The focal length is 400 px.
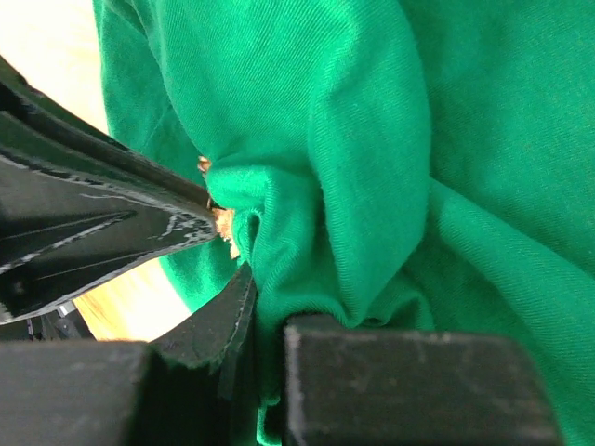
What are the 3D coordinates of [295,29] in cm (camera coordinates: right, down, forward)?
(-0.1, -5.4, 11.1)

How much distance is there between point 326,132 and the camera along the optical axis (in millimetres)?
101

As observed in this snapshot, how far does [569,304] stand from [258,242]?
76 mm

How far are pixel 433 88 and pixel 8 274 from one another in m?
0.149

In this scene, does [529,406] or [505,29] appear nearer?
[529,406]

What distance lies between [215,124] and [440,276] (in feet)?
0.288

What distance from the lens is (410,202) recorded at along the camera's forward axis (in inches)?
4.15

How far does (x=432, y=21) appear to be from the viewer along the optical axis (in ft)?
0.363

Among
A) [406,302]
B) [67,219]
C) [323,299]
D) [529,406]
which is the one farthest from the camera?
[67,219]

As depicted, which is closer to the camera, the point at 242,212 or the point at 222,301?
the point at 222,301

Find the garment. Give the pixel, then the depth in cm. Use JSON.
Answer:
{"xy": [456, 139], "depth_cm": 11.3}

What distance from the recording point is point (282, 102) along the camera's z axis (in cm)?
12.2

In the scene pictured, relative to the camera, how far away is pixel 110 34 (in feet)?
0.604

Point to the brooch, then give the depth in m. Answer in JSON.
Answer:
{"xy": [225, 224], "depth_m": 0.161}

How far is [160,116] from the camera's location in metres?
0.186

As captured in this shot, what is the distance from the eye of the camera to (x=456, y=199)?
10.8 centimetres

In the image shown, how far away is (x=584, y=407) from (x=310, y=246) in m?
0.076

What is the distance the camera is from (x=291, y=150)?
124 millimetres

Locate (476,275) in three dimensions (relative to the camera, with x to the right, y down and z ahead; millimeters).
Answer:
(49, 15, 111)
